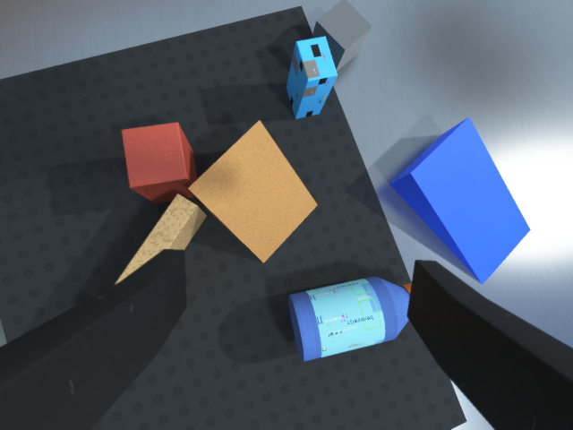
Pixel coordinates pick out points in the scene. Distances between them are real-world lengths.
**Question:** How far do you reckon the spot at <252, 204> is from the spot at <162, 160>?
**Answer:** 8.2 centimeters

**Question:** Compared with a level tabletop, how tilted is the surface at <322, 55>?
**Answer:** 0°

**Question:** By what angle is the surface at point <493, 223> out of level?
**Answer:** 17°

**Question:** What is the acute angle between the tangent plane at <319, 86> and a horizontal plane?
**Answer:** 90°

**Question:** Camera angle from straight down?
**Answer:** 10°

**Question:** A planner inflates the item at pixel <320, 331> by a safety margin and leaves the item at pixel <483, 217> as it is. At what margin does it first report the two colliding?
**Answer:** 6.4 centimeters

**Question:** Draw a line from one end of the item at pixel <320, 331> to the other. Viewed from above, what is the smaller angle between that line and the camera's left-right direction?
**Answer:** 11°

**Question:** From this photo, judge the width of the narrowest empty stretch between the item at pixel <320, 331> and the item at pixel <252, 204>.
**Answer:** 4.1 centimeters

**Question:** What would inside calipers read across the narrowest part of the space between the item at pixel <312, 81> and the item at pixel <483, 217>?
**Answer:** 10.6 centimeters

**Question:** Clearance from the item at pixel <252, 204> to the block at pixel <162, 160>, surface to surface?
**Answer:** 0.6 centimeters

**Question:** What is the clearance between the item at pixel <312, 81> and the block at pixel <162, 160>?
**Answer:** 11.1 centimeters

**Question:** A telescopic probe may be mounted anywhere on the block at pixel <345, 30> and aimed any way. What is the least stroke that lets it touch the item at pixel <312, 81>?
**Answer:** 2.9 centimeters

